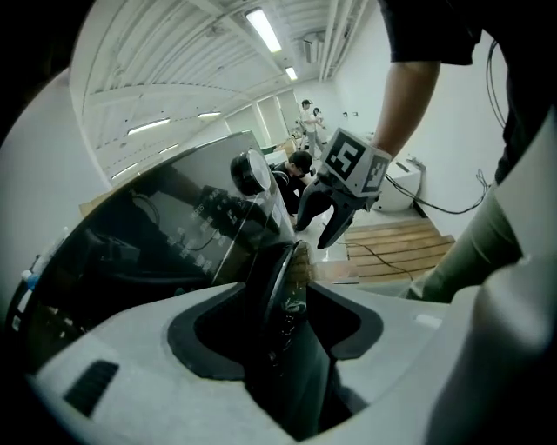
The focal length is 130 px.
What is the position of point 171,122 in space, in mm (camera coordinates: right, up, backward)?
(-3367, 3089, -2840)

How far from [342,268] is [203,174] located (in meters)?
0.938

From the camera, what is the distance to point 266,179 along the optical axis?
8.08 inches

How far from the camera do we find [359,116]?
2618 mm

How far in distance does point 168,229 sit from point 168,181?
0.115ft

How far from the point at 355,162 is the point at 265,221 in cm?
15.4

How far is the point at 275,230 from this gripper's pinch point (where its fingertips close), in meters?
0.130

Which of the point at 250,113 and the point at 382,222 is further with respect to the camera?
the point at 250,113

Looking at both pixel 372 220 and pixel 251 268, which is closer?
pixel 251 268

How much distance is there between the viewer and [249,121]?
4.493 meters

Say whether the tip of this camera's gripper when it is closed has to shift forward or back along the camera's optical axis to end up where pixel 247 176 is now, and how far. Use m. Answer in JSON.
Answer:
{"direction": "forward", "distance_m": 0.058}

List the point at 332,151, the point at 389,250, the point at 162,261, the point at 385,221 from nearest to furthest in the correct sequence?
the point at 162,261 → the point at 332,151 → the point at 389,250 → the point at 385,221

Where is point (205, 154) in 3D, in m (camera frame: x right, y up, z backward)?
(-0.075, 0.068, -0.117)

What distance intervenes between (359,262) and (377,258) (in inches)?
5.91

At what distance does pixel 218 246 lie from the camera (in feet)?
0.365

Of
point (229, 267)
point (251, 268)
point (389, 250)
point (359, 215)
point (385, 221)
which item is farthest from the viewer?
point (359, 215)

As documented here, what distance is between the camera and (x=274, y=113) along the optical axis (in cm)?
428.9

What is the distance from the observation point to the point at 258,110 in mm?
4282

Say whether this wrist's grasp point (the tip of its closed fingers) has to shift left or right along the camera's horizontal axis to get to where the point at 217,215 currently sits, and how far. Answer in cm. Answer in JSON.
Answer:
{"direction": "left", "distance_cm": 6.7}

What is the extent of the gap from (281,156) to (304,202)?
3087mm

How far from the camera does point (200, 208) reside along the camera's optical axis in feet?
0.334

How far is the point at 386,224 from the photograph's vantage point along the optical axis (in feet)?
3.735

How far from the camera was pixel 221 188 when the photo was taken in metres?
0.130

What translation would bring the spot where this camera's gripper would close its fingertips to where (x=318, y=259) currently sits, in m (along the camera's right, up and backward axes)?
(0.370, -0.331, -1.119)

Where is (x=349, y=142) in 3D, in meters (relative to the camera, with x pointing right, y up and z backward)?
(0.094, 0.105, -0.149)

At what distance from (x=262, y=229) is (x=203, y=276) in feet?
0.374

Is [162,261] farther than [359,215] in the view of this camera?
No
